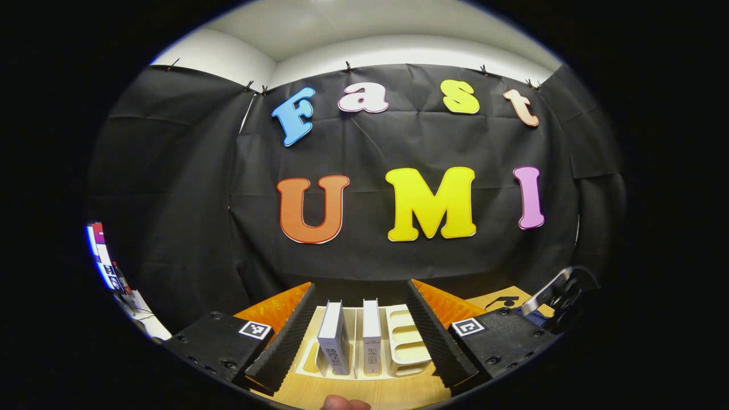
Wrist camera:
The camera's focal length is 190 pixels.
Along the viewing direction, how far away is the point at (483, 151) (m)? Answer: Roughly 0.565 m from the viewpoint.
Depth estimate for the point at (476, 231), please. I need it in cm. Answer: It's about 56.8 cm away.
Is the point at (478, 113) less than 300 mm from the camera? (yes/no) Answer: no
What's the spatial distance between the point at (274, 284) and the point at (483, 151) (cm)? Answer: Around 111.1 cm, point to point.
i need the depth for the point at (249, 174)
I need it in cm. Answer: It's about 66.0 cm away.
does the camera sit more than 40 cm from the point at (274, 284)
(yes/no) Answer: yes
